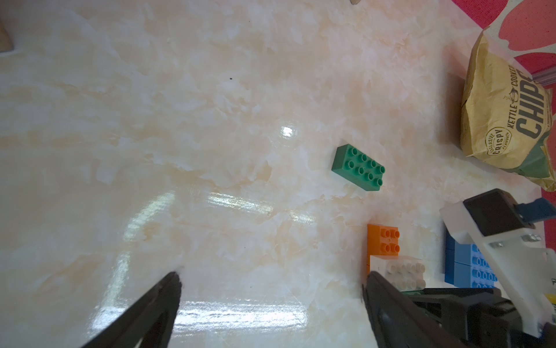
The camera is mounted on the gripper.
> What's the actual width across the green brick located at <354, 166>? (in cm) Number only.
3.5
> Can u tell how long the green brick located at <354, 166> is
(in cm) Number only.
6.8
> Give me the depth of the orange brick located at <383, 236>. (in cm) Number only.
24.0
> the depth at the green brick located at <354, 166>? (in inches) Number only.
9.1
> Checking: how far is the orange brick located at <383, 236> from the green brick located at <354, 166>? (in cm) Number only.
9.0
